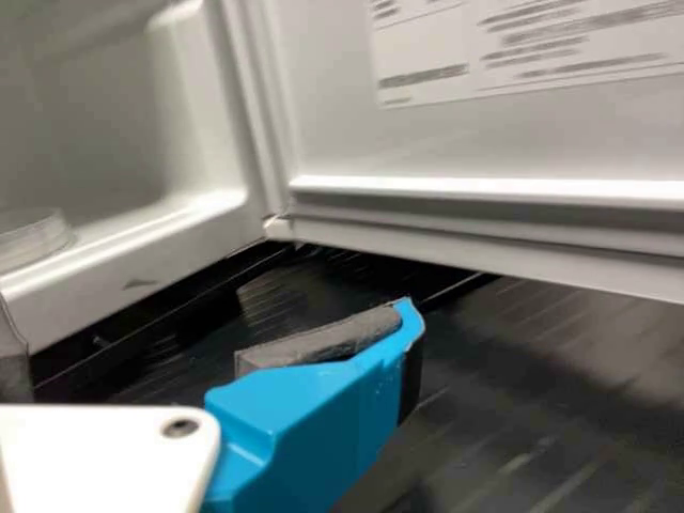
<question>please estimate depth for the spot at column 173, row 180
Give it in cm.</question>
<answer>About 39.0 centimeters</answer>
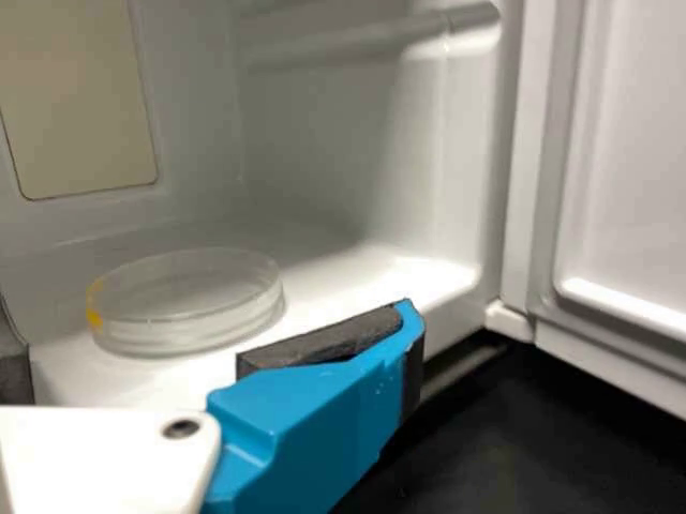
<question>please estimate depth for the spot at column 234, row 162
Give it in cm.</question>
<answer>About 46.1 centimeters</answer>
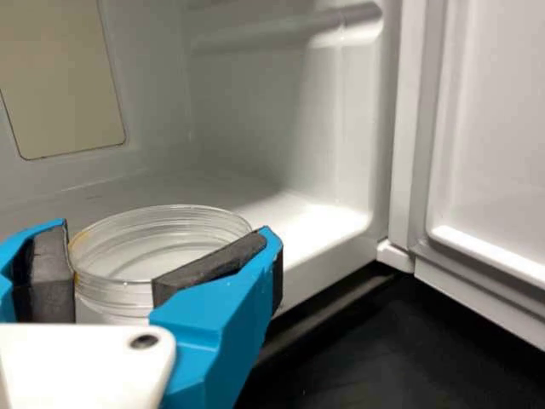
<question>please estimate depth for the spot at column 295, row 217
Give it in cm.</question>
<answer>About 29.7 centimeters</answer>
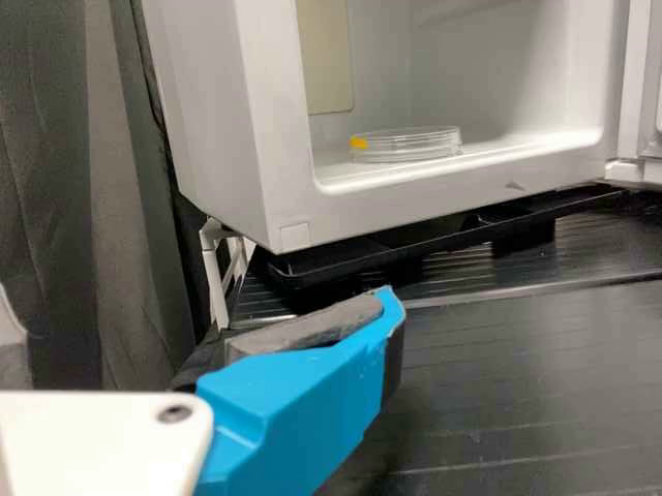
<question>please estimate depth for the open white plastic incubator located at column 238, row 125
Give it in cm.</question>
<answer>About 26.0 centimeters</answer>
